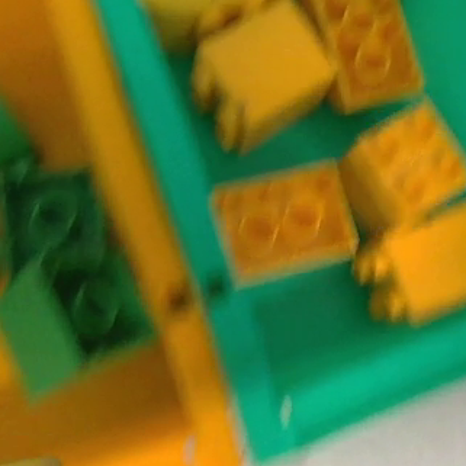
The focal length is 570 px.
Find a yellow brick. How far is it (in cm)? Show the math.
Pixel: (264, 70)
Edge pixels: (202, 107), (320, 44)
Span in pixels = √((320 − 202)² + (107 − 44)²) = 134 px
Physical span ≈ 4.8 cm
Distance = focal length × physical span ÷ span in pixels = 570 × 4.8 ÷ 134 = 20.4 cm
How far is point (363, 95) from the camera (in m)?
0.209
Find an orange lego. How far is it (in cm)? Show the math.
Pixel: (286, 221)
Edge pixels: (274, 175), (296, 269)
Span in pixels = √((296 − 274)² + (269 − 175)²) = 97 px
Physical span ≈ 3.4 cm
Distance = focal length × physical span ÷ span in pixels = 570 × 3.4 ÷ 97 = 20.0 cm
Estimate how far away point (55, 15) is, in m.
0.141
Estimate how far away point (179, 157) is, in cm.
13.9
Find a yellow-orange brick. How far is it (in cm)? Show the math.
Pixel: (431, 269)
Edge pixels: (412, 228), (447, 313)
Span in pixels = √((447 − 412)² + (313 − 228)²) = 92 px
Physical span ≈ 3.2 cm
Distance = focal length × physical span ÷ span in pixels = 570 × 3.2 ÷ 92 = 19.8 cm
